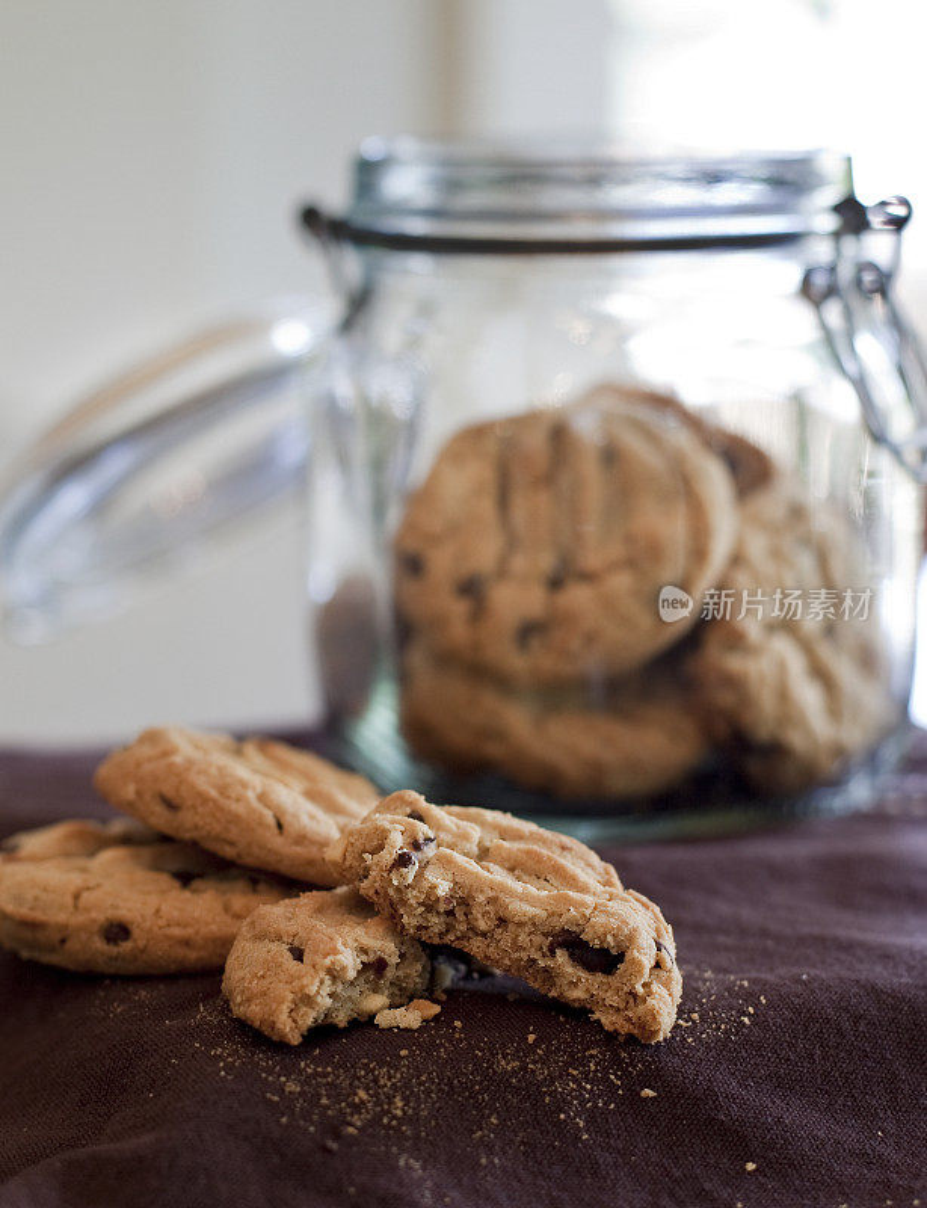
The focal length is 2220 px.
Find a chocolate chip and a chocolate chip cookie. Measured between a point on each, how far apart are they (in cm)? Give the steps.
Chocolate chip: pixel (586, 953), depth: about 33.9 cm
Chocolate chip cookie: pixel (520, 906), depth: about 33.8 cm
Offset across the image: about 1.3 cm
Depth offset = 33.9 - 33.8 = 0.1 cm
Straight-line distance = sqrt(offset across the image^2 + depth offset^2) = sqrt(1.3^2 + 0.1^2) = 1.3 cm
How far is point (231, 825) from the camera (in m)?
0.361
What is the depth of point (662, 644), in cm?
42.0
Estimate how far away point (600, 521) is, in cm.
42.3
